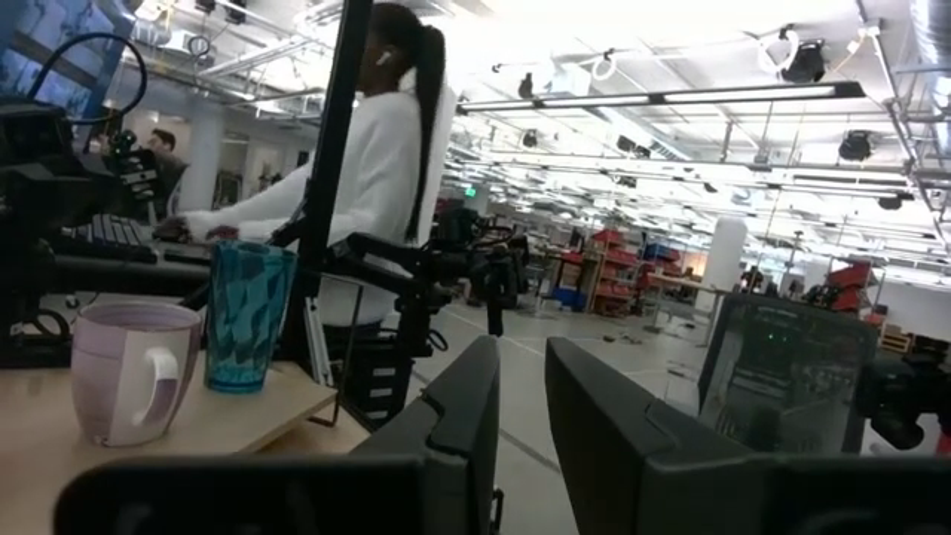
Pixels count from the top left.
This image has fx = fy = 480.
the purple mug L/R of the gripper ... left
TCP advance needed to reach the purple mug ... 9.3 inches
